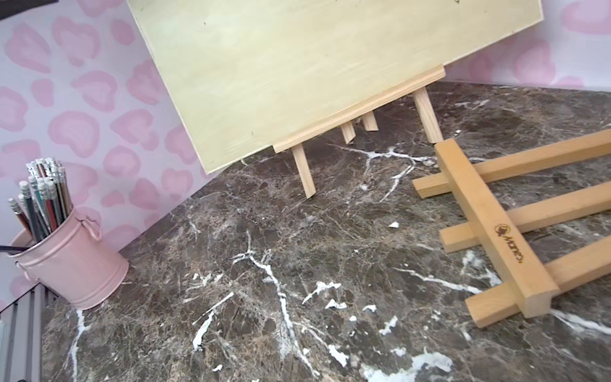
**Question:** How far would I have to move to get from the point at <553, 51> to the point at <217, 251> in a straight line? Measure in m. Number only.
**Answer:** 0.52

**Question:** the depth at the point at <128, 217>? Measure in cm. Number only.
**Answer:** 62

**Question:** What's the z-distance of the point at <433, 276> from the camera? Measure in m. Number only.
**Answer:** 0.30

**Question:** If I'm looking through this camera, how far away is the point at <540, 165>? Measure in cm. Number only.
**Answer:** 33

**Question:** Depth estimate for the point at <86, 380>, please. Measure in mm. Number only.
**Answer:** 358

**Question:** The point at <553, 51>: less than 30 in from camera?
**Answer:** yep

